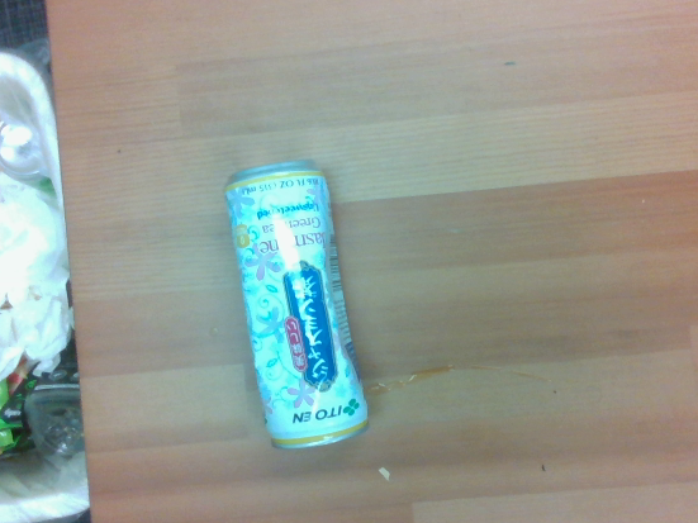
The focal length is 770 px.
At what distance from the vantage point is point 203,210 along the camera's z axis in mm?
449

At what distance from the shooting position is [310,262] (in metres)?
0.406

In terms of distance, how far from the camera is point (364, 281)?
446 mm

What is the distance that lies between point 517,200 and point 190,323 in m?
0.202

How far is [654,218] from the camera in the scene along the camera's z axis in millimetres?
443

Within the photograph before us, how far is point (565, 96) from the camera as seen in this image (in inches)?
17.56

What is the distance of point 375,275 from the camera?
17.54 inches

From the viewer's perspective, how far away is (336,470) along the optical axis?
0.442 metres

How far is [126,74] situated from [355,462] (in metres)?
0.261

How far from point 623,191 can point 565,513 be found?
0.187 meters

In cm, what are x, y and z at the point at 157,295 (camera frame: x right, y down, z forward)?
(-11.1, 2.0, 44.8)

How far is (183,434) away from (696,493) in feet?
0.968

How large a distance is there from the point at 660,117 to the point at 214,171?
259 millimetres

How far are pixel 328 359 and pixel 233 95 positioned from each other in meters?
0.164

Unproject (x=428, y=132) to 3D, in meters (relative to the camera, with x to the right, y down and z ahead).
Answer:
(0.046, -0.075, 0.447)

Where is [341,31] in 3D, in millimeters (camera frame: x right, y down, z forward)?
(-4, -134, 449)

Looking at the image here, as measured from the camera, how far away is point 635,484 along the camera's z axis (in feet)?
1.441

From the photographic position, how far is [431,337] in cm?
44.3
